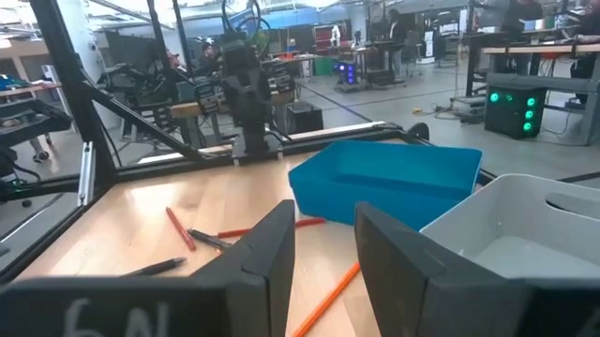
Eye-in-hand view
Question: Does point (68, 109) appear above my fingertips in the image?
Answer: yes

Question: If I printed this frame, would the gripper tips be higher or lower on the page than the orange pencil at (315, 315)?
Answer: higher

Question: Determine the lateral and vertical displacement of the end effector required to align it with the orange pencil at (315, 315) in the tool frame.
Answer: right: 0.5 cm; down: 18.2 cm

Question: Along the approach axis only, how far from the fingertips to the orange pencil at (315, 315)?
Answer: 13.0 cm

